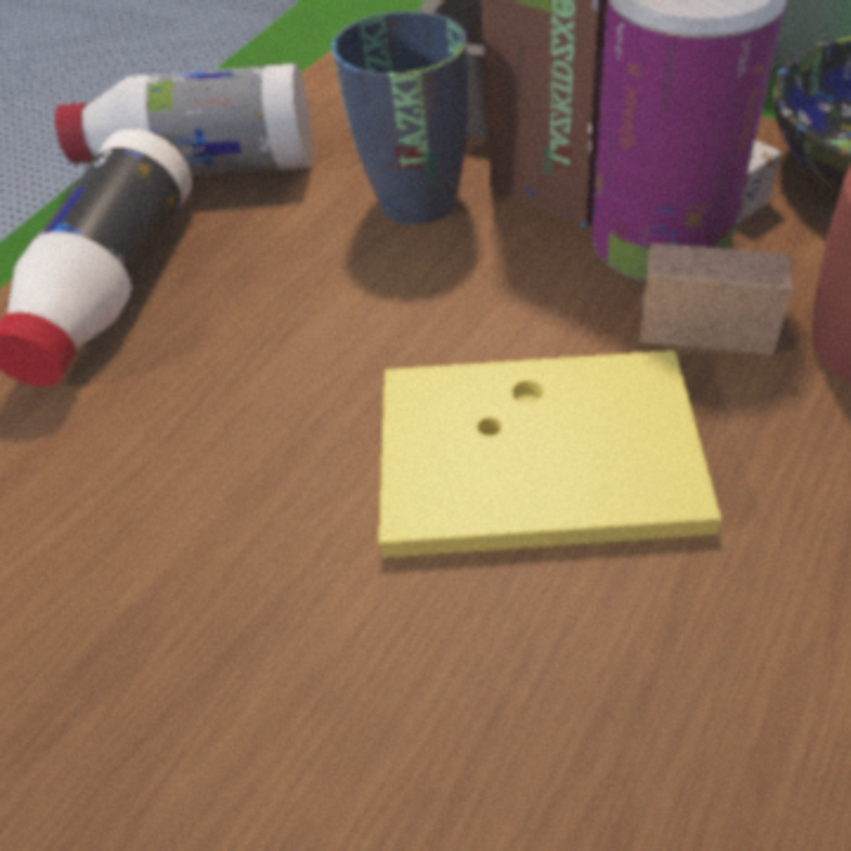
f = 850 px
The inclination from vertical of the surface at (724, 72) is 0°.
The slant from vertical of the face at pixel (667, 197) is 0°.
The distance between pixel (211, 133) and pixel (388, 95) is 11.4cm.
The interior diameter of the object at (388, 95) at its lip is 5.7cm.
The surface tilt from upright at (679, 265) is 88°.
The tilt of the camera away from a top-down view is 41°.
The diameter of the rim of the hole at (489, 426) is 1.0cm.
